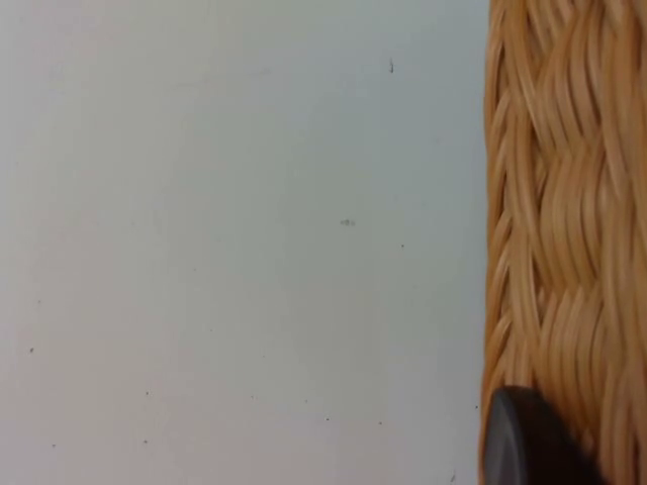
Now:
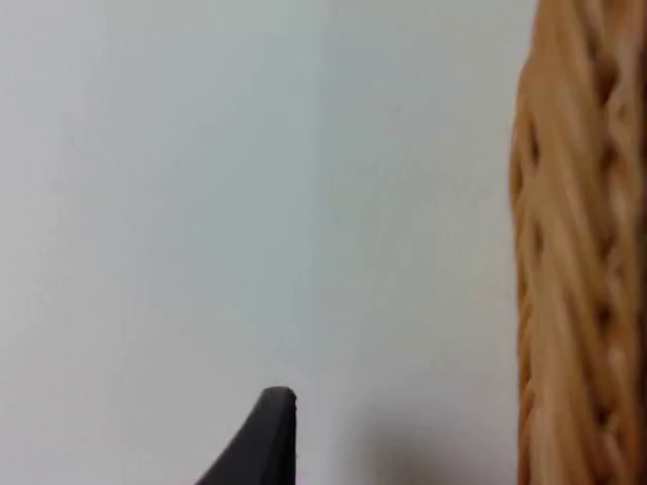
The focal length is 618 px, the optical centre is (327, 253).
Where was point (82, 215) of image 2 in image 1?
out of view
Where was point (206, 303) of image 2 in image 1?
out of view
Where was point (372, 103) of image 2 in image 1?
out of view
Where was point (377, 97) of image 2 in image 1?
out of view
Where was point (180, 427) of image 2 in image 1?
out of view
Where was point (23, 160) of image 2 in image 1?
out of view
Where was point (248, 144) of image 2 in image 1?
out of view
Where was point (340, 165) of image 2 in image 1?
out of view
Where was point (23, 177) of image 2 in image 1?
out of view
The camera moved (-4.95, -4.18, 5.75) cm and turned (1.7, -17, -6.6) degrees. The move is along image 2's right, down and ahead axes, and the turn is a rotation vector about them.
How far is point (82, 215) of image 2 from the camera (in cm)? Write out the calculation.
Same point in image 1: out of view, so can't triangulate
Depth: about 16.4 cm
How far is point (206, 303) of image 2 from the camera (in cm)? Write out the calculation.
Same point in image 1: out of view, so can't triangulate
Depth: about 16.8 cm
